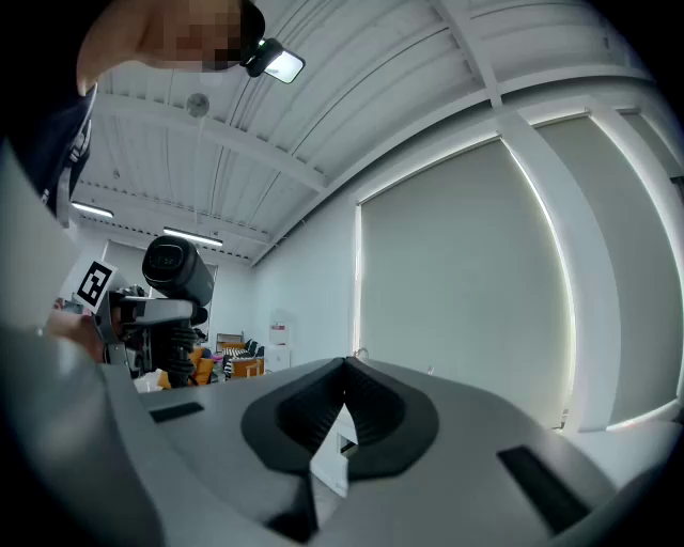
Farther one, the spot at pixel (481, 247) or the spot at pixel (383, 293)?
Answer: the spot at pixel (383, 293)
dist the spot at pixel (481, 247) to the spot at pixel (384, 343)? No need to be exact. Spell it out.
Answer: one hundred eight centimetres
Can you estimate how far the spot at pixel (261, 153) is from the spot at pixel (230, 373)? No need to be exact. Spell it out.
Answer: three hundred seven centimetres
which is nearer, the spot at pixel (255, 288) or the spot at pixel (384, 343)
Answer: the spot at pixel (384, 343)
Length of the straight line joining the spot at pixel (406, 224) and the spot at pixel (383, 293)? No need to be exact. Spell it out.
Answer: sixty-seven centimetres
